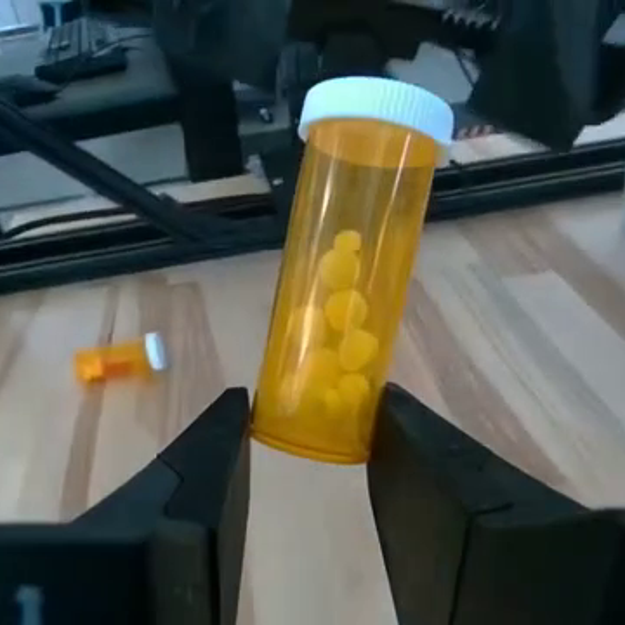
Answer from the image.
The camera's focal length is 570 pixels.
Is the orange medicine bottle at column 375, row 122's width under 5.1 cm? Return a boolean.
True
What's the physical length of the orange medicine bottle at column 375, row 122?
~6 cm.
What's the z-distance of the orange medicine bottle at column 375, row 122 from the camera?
~9 cm.
